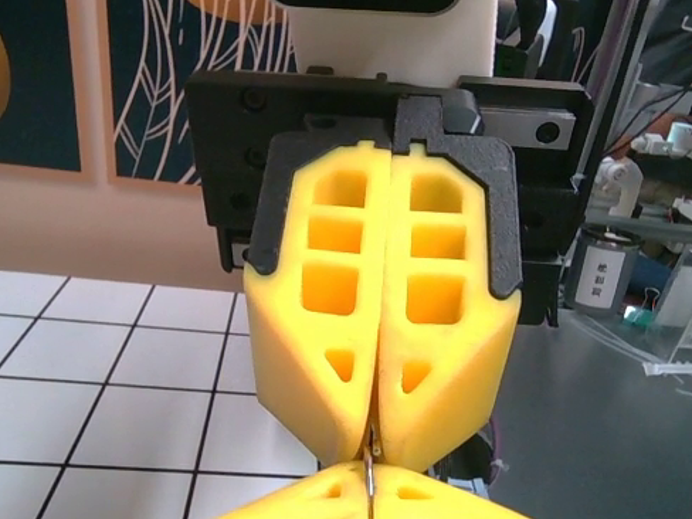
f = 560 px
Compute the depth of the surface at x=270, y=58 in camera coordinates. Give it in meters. ~0.649 meters
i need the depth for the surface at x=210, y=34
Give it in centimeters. ~63.7 centimeters
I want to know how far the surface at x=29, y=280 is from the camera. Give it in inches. ~26.2 inches
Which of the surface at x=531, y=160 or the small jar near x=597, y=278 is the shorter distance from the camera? the surface at x=531, y=160
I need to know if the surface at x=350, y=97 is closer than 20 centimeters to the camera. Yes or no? yes
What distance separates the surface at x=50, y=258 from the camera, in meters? ~0.734 meters
